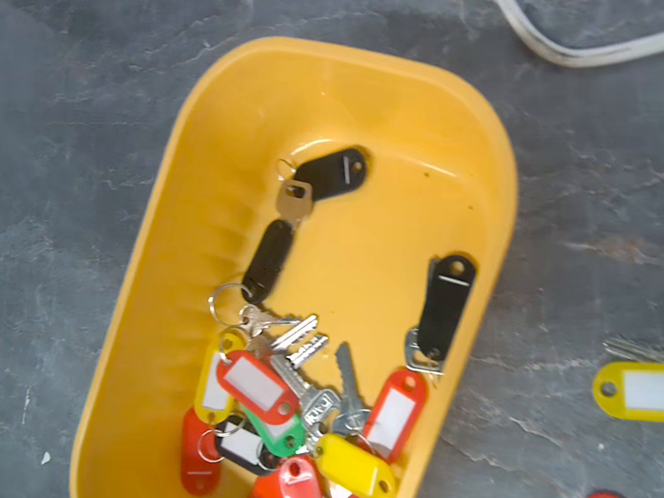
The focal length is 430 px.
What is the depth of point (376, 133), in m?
0.230
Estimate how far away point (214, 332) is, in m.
0.257
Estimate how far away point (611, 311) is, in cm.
18.4
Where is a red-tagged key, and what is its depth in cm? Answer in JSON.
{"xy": [250, 378], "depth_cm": 23.3}
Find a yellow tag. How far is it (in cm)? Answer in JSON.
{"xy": [638, 389], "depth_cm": 17.6}
